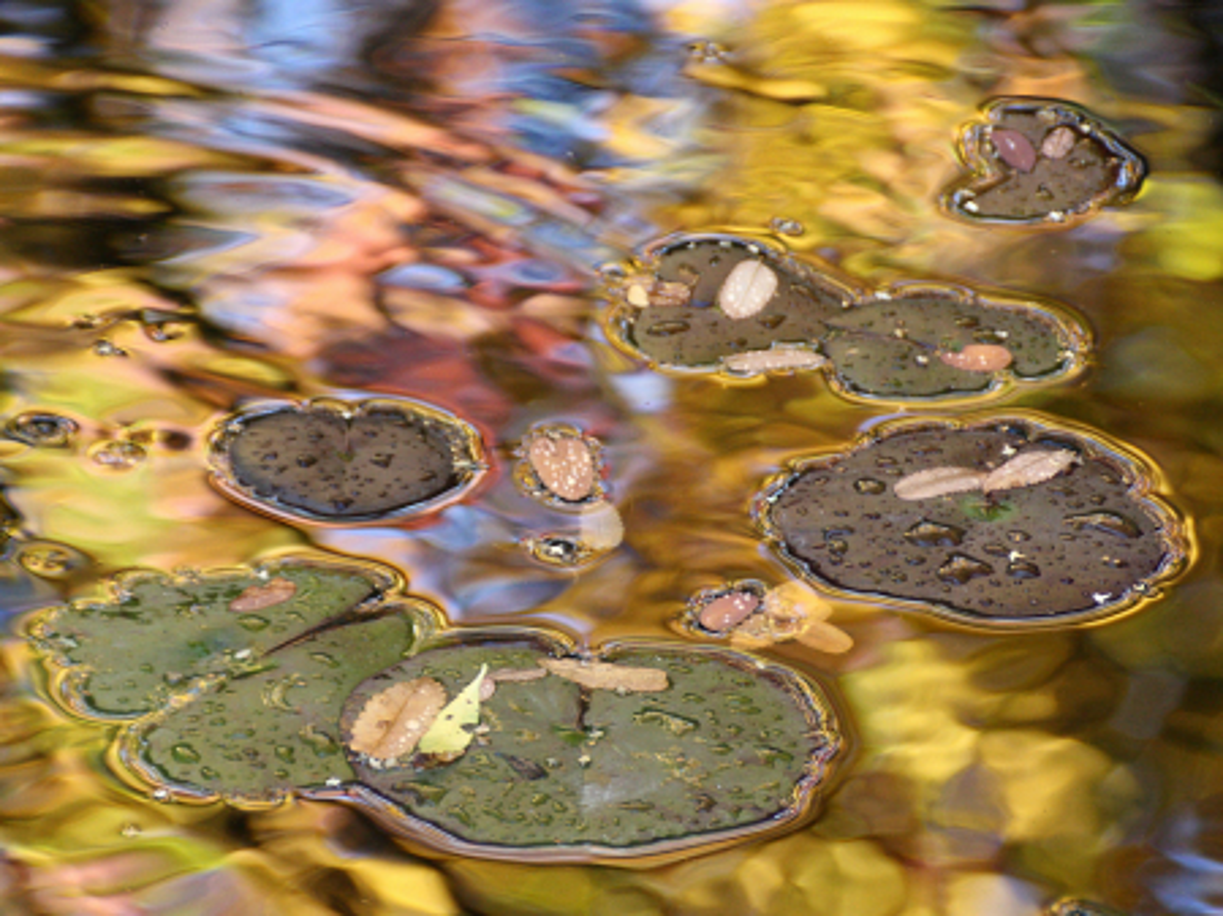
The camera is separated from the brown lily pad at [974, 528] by 64.3 cm.
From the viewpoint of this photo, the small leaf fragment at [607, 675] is 59.8 cm away.
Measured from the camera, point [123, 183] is 81.9 cm away.
